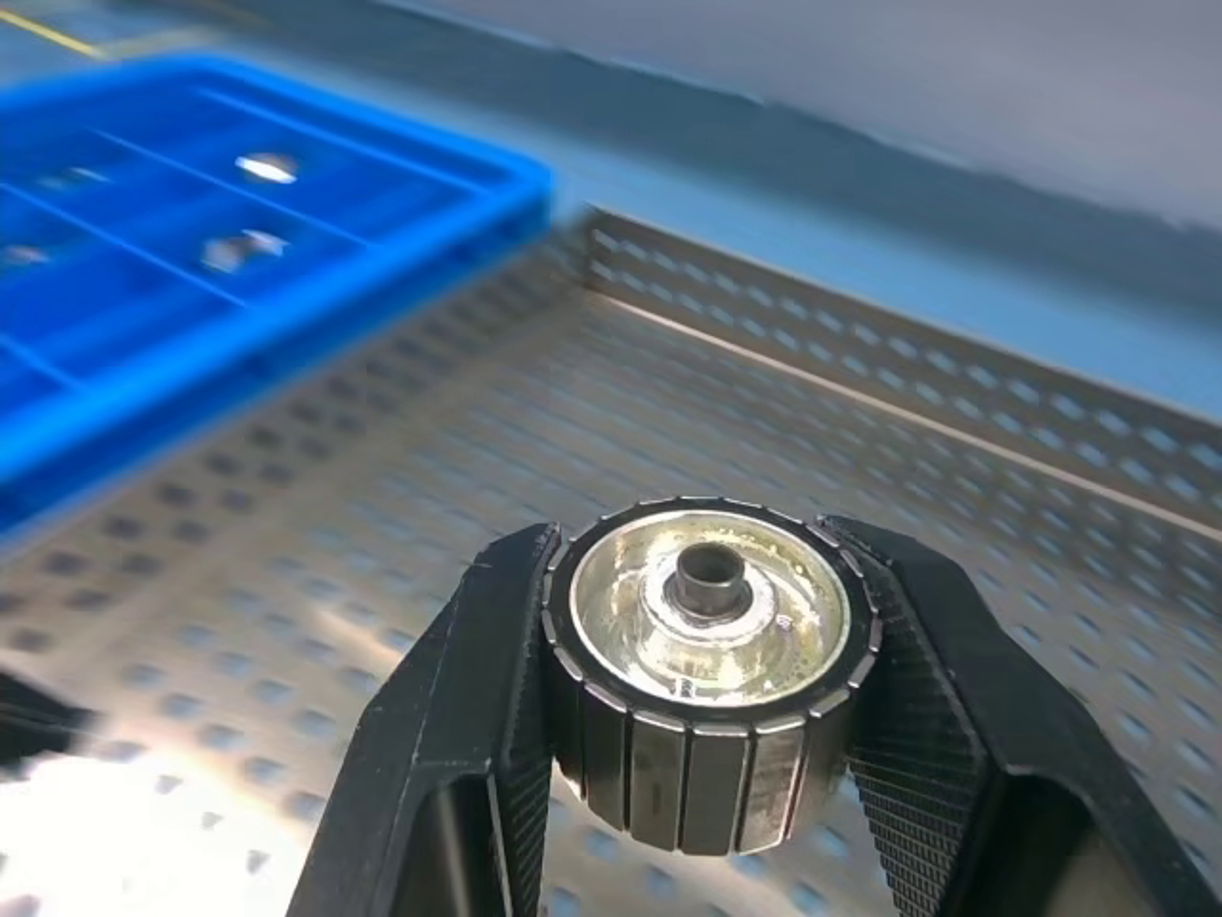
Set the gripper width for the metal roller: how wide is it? 0.029 metres
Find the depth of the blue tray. 0.390 metres
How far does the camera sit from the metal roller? 0.073 metres
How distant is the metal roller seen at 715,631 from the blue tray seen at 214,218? 0.406 metres
